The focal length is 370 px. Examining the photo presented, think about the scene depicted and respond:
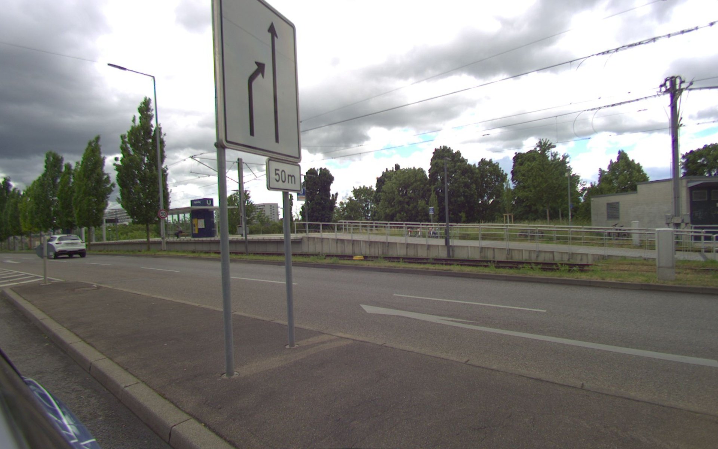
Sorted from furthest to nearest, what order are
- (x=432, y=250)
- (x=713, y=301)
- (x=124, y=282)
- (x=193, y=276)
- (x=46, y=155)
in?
(x=46, y=155) → (x=432, y=250) → (x=193, y=276) → (x=124, y=282) → (x=713, y=301)

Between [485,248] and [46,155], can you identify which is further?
[46,155]

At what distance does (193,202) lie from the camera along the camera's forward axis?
1394 inches

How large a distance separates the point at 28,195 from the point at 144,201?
34.3 metres

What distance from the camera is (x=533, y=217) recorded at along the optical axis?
38345 mm

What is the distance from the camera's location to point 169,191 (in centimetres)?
2637

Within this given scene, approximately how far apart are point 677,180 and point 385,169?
36138mm

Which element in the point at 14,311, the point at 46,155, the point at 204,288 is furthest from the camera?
the point at 46,155

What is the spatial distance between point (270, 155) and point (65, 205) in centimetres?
4043

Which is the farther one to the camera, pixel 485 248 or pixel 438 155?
pixel 438 155

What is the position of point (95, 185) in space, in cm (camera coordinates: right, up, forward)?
(-2227, 318, 3218)

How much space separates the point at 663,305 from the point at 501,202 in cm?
3699

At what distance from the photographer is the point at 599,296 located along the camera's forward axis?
7.36 meters

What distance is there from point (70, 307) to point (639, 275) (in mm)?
12695

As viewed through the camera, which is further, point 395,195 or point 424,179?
point 424,179

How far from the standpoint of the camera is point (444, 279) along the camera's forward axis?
10193mm

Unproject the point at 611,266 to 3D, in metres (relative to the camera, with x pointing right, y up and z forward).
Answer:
(8.55, -1.38, 12.37)

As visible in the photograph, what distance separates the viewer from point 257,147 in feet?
12.3

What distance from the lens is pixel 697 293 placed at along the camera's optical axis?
7.48 metres

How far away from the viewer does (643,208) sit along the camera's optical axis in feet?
84.4

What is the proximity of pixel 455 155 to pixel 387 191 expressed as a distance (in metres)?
9.47

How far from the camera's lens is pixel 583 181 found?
108 feet

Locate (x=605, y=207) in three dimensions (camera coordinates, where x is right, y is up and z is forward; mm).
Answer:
(19811, 1245, 29301)
